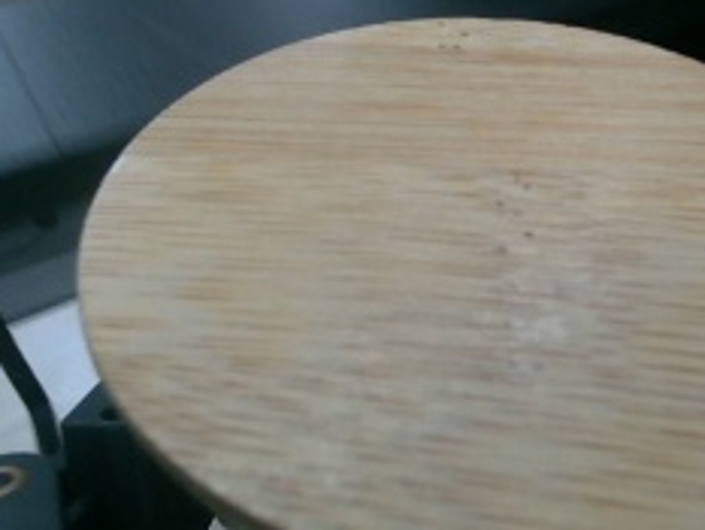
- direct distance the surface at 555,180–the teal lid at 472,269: Not in view
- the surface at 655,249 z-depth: 7 centimetres
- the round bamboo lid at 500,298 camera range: 7 centimetres
